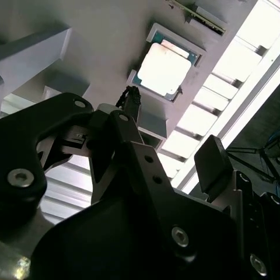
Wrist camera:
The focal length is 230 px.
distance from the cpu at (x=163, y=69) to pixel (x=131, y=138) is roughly 5.5 in
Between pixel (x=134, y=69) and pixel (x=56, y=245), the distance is 8.2 in.
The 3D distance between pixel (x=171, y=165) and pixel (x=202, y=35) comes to 6.7 in.
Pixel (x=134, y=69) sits 9.4 in from the camera.
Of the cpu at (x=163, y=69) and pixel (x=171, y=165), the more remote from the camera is pixel (x=171, y=165).
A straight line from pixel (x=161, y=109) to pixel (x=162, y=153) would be 2.8 in long.
